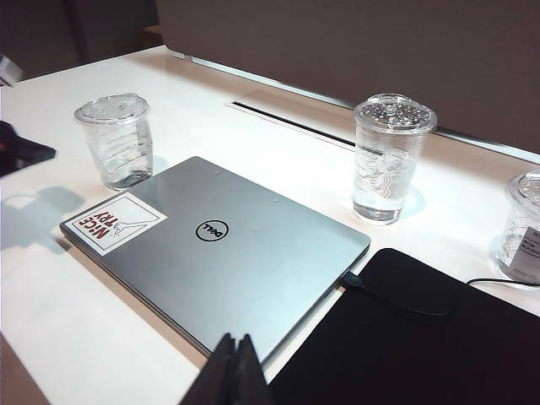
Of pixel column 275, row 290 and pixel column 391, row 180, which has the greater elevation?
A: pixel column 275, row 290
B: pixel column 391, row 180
B: pixel column 391, row 180
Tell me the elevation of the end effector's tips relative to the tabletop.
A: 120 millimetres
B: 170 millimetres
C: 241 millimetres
C: 241 millimetres
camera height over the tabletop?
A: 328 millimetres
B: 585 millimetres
A: 328 millimetres
